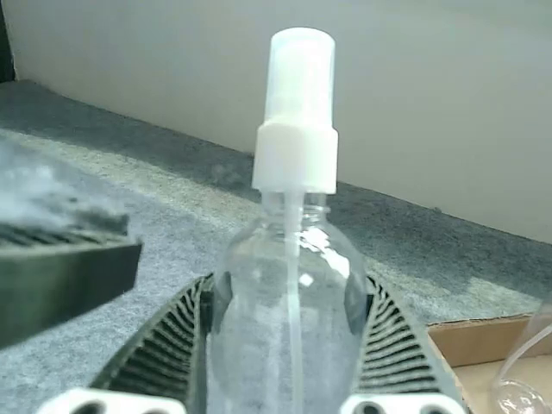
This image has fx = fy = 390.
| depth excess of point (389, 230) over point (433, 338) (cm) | 17 |
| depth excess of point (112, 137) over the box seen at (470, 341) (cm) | 27 |
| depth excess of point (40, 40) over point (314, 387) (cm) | 53 |
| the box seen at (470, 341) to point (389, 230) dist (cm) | 17 |
